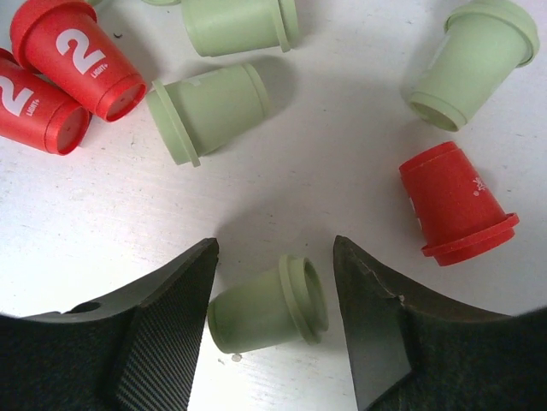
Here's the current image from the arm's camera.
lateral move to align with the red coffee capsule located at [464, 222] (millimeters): right: 75
